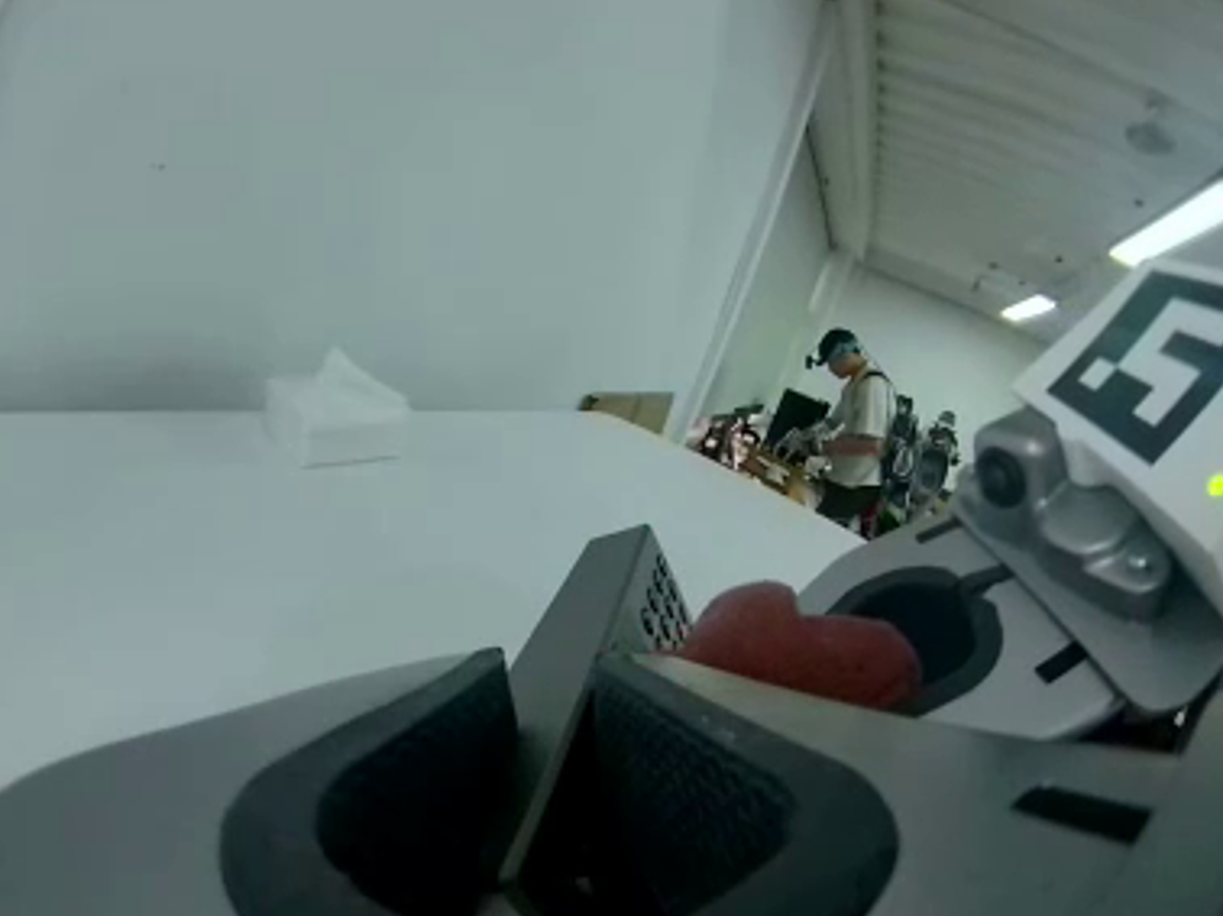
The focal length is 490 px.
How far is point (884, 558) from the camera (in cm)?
14.5
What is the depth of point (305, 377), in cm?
40.2
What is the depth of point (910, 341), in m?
4.149
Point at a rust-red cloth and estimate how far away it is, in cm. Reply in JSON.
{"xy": [842, 658], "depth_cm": 10.0}
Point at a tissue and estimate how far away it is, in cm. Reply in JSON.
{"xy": [331, 415], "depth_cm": 37.6}
